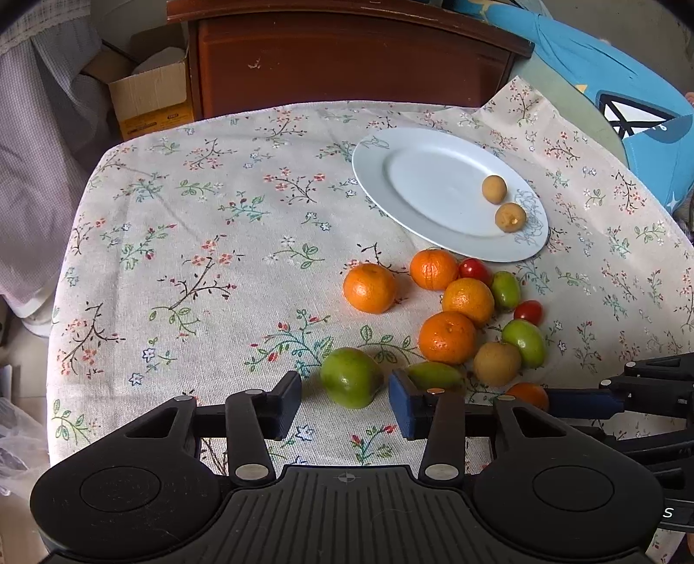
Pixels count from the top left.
Input: Let me know the depth of the brown wooden cabinet.
Output: 31.2cm
Input: Let me know the depth of the green fruit.
Output: 15.4cm
Input: Let me know the depth of the white plate.
Output: 28.2cm
Input: Let me know the depth of the floral tablecloth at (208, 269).
Output: 20.7cm
Input: Let me know the depth of the cardboard box.
Output: 35.0cm
Input: Does the green fruit have a width larger than 1cm? (yes/no)
Output: yes
